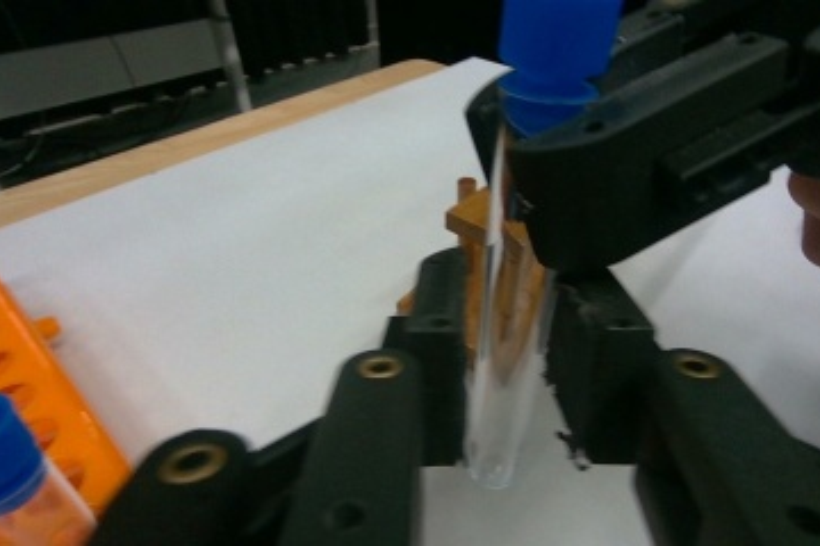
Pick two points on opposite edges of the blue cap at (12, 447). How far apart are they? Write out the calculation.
True span: about 2.0 cm
Endpoints: (12, 406), (12, 508)
Span in the image = 508 - 406 = 102 px
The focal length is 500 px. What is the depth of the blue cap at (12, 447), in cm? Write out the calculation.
Distance = focal length * true span / span in the image = 500 * 2.0 / 102 = 9.8 cm
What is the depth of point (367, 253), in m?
0.316
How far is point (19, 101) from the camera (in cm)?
132.3
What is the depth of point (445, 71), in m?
0.578
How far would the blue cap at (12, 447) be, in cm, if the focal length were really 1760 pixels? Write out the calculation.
Distance = focal length * true span / span in the image = 1760 * 2.0 / 102 = 34.5 cm
